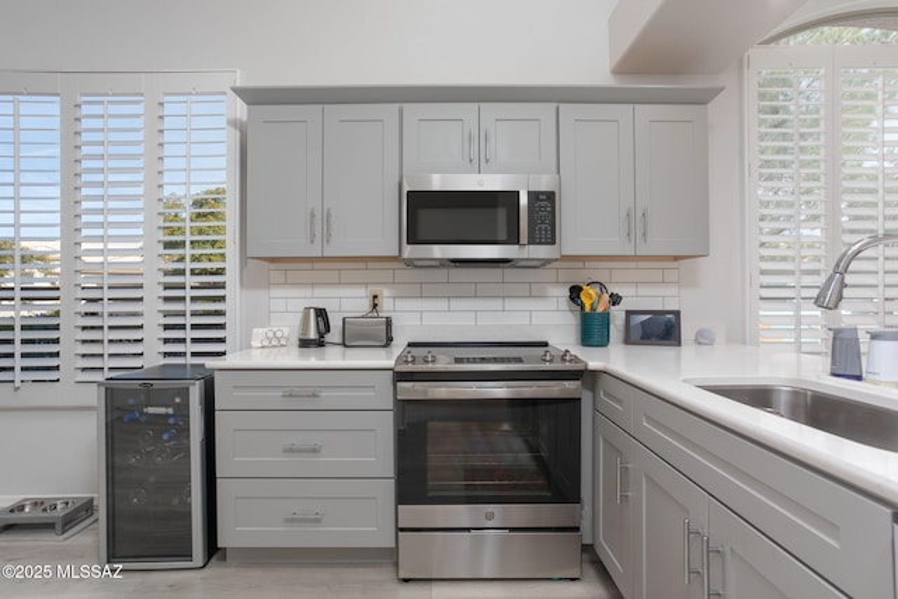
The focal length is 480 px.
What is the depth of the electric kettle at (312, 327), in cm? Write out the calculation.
Edges: (314, 306), (314, 347)
True size ≈ 20.3 cm
Apparent size = 347 - 306 = 41 px
Depth = focal length · true size / apparent size = 480 · 20.3 / 41 = 237.7 cm
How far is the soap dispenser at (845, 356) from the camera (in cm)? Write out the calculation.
Edges: (846, 326), (845, 378)
True size ≈ 15.9 cm
Apparent size = √((846 - 845)² + (378 - 326)²) = 52 px
Depth = focal length · true size / apparent size = 480 · 15.9 / 52 = 146.8 cm
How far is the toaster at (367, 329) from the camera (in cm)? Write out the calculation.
Edges: (341, 332), (392, 331)
True size ≈ 25.2 cm
Apparent size = √((392 - 341)² + (332 - 331)²) = 51 px
Depth = focal length · true size / apparent size = 480 · 25.2 / 51 = 237.2 cm
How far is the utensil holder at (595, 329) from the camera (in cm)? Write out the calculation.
Edges: (594, 311), (594, 347)
True size ≈ 18.0 cm
Apparent size = 347 - 311 = 36 px
Depth = focal length · true size / apparent size = 480 · 18.0 / 36 = 240.0 cm
